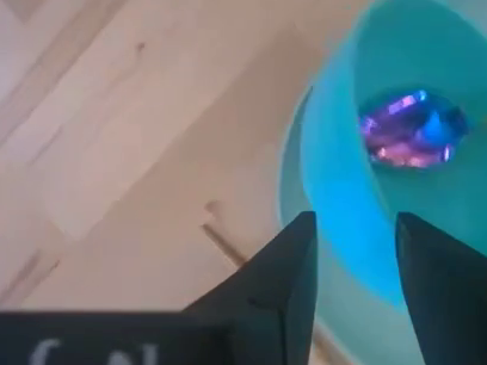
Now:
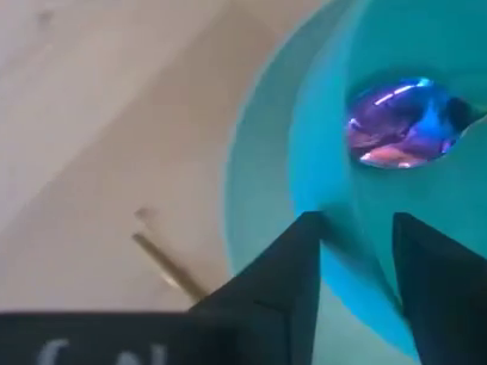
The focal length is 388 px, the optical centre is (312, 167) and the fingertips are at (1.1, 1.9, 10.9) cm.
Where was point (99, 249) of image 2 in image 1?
[174, 237]
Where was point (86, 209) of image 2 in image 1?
[165, 202]
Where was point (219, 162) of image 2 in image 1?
[274, 162]
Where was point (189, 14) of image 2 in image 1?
[251, 39]
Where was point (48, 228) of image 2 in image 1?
[135, 218]
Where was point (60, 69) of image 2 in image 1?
[150, 87]
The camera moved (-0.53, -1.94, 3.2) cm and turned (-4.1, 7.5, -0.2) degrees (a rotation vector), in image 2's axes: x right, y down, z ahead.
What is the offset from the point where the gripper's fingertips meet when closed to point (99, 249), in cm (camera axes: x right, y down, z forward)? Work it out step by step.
Match in image 1: (174, 237)
Lens distortion: small
Without the rotation = (174, 237) rotated by (4.1, -7.5, 0.2) degrees = (115, 211)
Parallax in y = 211 − 249 = -38 px
Pixels from centre = 211 − 167 = 44 px
Depth = (focal length × move down − pixels from centre × move ahead) / parallax = (388 × (-1.94) − 44 × 3.2) / (-38) = (-752.72 − 140.8) / (-38) = -893.52 / (-38) = 23.5 cm
Right of the camera = (x − centre x) × depth / focal length = (99 − 312) × 23.5 / 388 = -12.9 cm
Down from the camera = (y − centre y) × depth / focal length = (249 − 167) × 23.5 / 388 = 5.0 cm
Offset = (right, down, depth) − fingertips = (-12.9, 5.0, 23.5) − (1.1, 1.9, 10.9) = (-14.0, 3.1, 12.6) cm
Between the fingers? no
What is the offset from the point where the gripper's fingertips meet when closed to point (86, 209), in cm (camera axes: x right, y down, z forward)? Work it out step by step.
Match in image 1: (165, 202)
Lens distortion: small
Without the rotation = (165, 202) rotated by (4.1, -7.5, 0.2) degrees = (104, 175)
Parallax in y = 175 − 209 = -34 px
Pixels from centre = 175 − 167 = 8 px
Depth = (focal length × move down − pixels from centre × move ahead) / parallax = (388 × (-1.94) − 8 × 3.2) / (-34) = (-752.72 − 25.6) / (-34) = -778.32 / (-34) = 22.9 cm
Right of the camera ≈ -13.5 cm
Down from the camera ≈ 2.5 cm
Offset = (right, down, depth) − fingertips = (-13.5, 2.5, 22.9) − (1.1, 1.9, 10.9) = (-14.6, 0.6, 12.0) cm
Between the fingers? no
